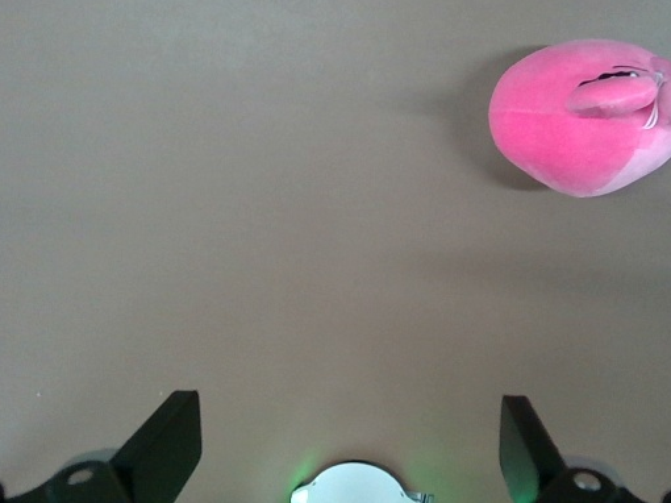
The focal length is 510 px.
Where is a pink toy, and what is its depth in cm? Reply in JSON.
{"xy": [587, 113], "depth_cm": 42.3}
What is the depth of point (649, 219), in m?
0.581
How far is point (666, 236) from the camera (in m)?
0.585
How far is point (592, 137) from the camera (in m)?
0.438
